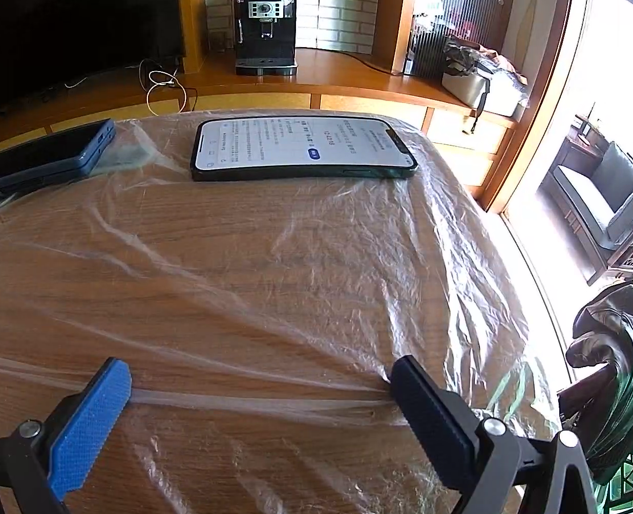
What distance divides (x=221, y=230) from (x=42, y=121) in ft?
4.211

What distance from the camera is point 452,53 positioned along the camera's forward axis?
1.043 meters

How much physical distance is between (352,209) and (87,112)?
3.821 feet

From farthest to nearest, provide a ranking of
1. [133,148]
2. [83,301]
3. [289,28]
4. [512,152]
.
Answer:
[512,152] > [289,28] > [133,148] > [83,301]

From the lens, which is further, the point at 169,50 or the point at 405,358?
the point at 169,50

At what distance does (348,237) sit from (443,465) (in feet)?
0.366

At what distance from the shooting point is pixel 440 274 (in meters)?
0.149

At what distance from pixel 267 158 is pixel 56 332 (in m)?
0.147

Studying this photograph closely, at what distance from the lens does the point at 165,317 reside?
0.379 ft

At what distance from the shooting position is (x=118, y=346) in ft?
0.341

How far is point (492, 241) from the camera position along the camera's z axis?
0.564ft

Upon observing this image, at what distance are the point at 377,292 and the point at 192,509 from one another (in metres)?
0.114

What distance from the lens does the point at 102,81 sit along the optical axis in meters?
0.983

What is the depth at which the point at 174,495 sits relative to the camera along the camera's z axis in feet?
0.245

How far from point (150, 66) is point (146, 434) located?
1320 mm

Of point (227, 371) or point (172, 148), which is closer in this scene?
point (227, 371)

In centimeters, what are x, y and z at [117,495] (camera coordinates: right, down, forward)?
(-6.5, 8.2, 6.8)

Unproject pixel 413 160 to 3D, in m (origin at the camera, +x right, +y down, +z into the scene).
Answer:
(0.067, -0.064, 0.199)

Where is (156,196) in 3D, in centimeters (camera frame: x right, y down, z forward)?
(-8.7, -3.5, 15.8)

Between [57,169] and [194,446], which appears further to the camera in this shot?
[57,169]

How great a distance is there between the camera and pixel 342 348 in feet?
0.391

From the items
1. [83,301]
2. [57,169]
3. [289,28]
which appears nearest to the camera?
[83,301]

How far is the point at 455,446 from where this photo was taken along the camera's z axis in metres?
0.066
